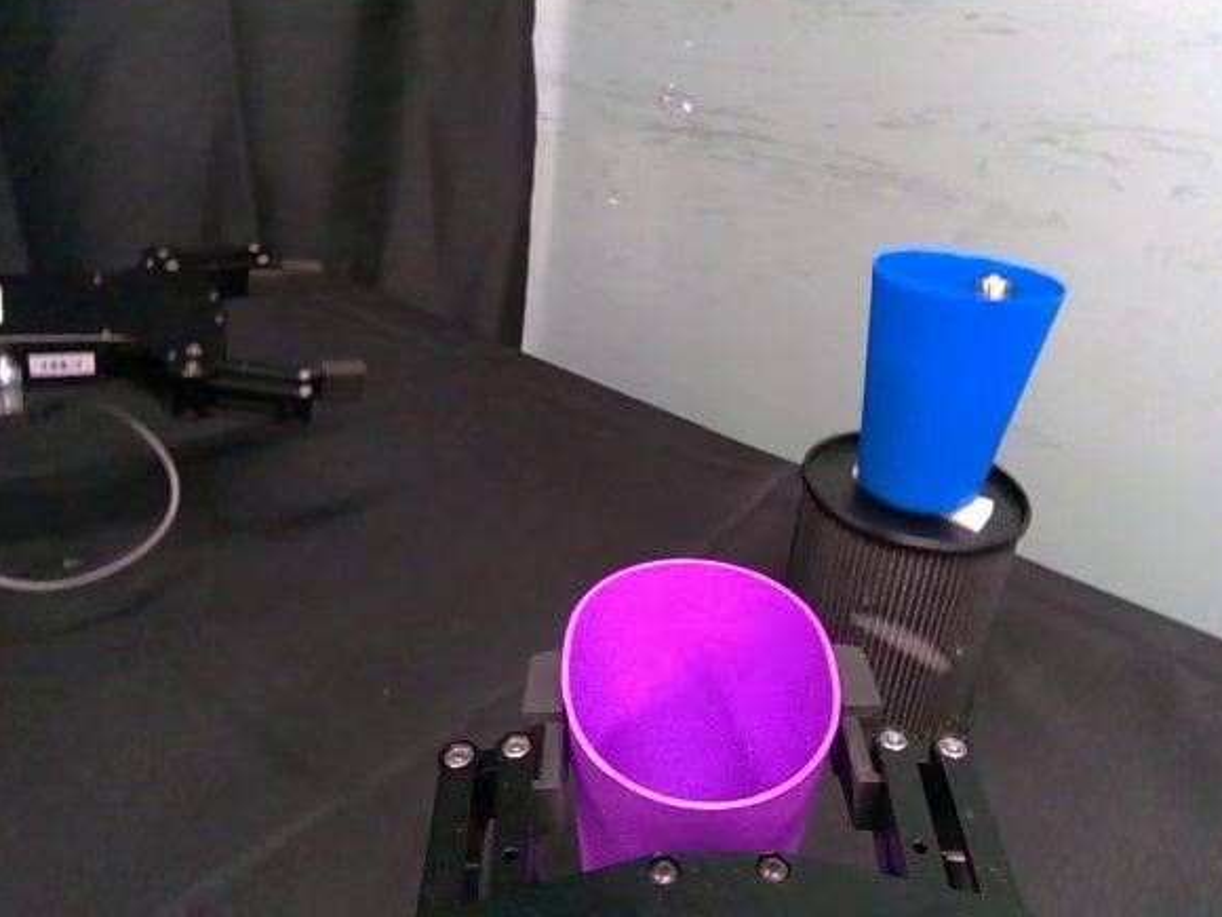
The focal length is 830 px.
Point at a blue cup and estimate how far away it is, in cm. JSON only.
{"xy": [961, 321], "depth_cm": 25.4}
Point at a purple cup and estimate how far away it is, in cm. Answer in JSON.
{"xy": [700, 669], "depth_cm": 17.1}
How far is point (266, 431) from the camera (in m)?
0.509
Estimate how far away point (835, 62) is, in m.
0.749
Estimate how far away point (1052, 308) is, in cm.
25.7
